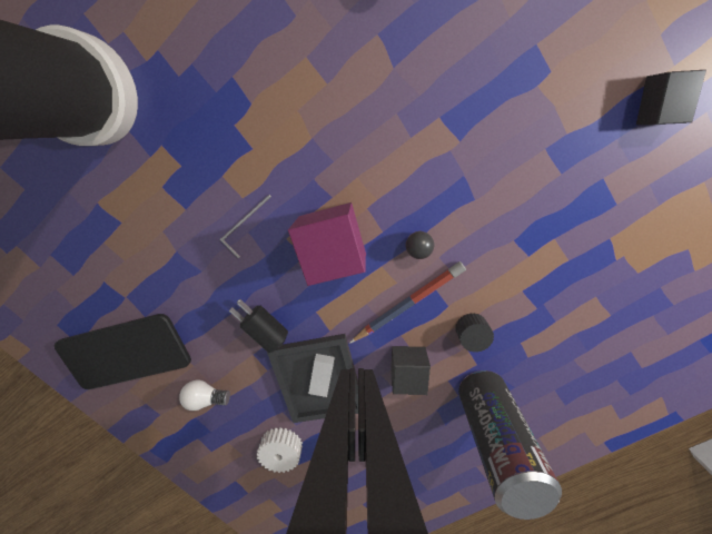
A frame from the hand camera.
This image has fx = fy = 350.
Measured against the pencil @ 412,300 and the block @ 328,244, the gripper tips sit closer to the block.
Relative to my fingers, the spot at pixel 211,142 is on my left.
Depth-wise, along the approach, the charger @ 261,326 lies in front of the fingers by 0.219 m.
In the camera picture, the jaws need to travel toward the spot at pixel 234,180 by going up.
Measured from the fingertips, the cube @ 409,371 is 0.261 m away.
